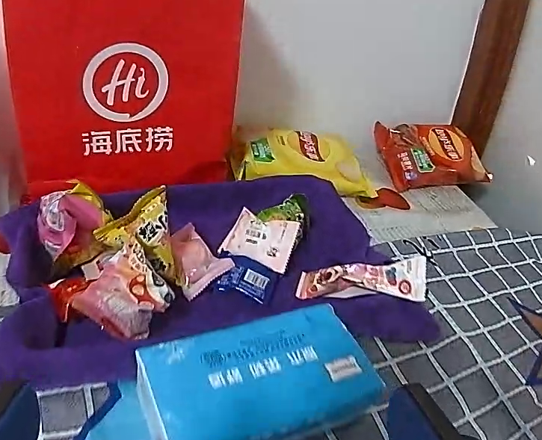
purple towel (x, y) ... [386, 316]
farther from viewpoint the spot at [156, 20] vs the spot at [329, 73] ... The spot at [329, 73].
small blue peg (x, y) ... No small blue peg in this image.
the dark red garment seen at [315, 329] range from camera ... No dark red garment visible.
true distance the spot at [405, 201] to the spot at [445, 410] ... 33.4 cm.
